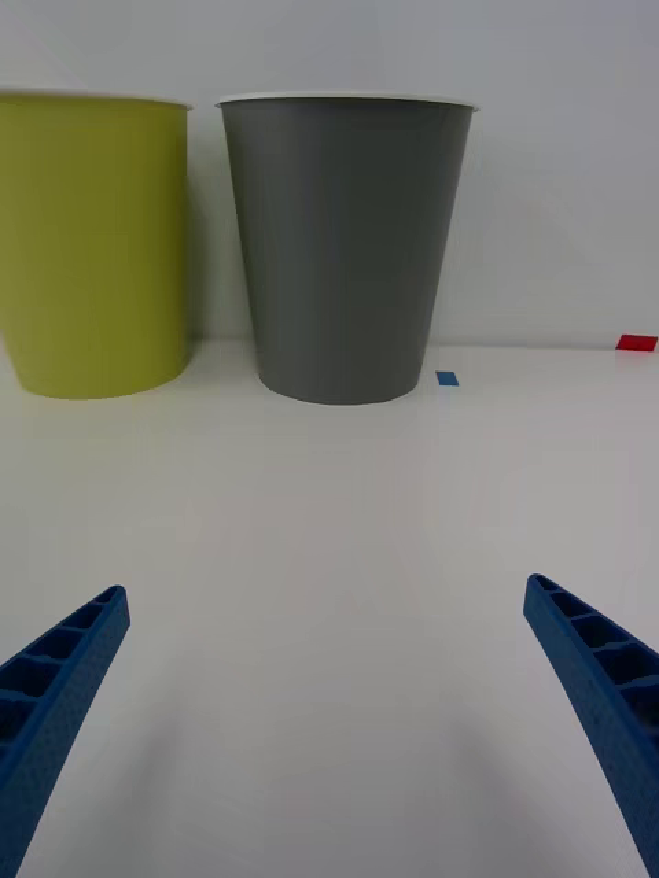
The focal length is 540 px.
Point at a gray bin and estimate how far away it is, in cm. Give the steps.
Pixel: (345, 247)
Edge pixels: (340, 405), (346, 95)
Size in pixels = sqrt((346 - 340)**2 + (405 - 95)**2) = 310 px
Physical size ~ 22.7 cm
Distance from the camera = focal length * physical size / size in pixels = 540 * 22.7 / 310 = 39.5 cm
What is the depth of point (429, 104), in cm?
35.5
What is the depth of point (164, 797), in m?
0.180
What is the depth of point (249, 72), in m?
0.491
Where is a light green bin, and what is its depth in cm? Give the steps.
Pixel: (95, 247)
Edge pixels: (94, 96), (94, 398)
Size in pixels = 398 - 96 = 302 px
Physical size ~ 22.7 cm
Distance from the camera = focal length * physical size / size in pixels = 540 * 22.7 / 302 = 40.6 cm
